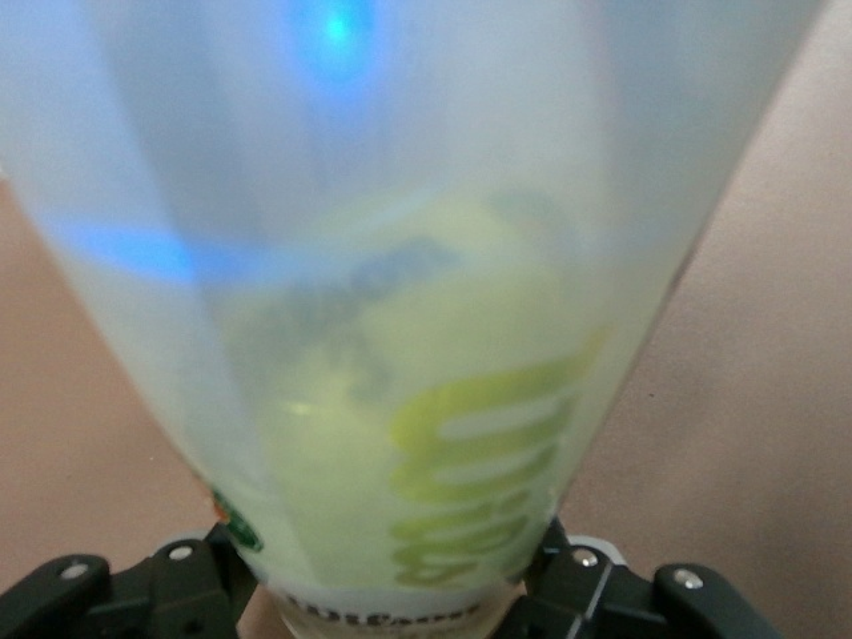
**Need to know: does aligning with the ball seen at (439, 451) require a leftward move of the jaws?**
no

